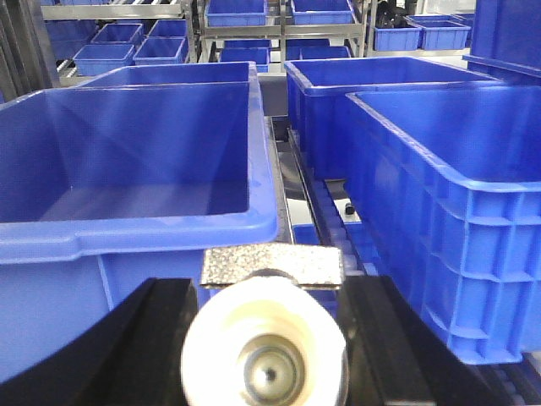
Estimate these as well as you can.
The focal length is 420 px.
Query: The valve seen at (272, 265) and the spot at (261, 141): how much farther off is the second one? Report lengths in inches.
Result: 10.3 in
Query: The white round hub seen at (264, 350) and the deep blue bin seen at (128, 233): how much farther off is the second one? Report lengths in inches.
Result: 5.9 in
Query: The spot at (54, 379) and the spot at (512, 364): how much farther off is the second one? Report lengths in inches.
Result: 11.0 in
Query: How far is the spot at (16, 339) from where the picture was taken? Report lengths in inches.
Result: 10.8 in
